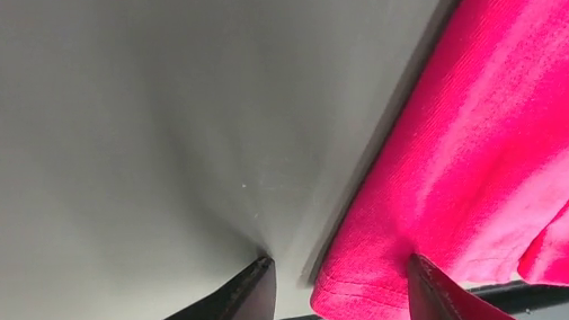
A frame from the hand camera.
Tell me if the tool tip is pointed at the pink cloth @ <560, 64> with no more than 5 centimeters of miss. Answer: no
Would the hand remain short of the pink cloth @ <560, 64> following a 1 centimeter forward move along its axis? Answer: yes
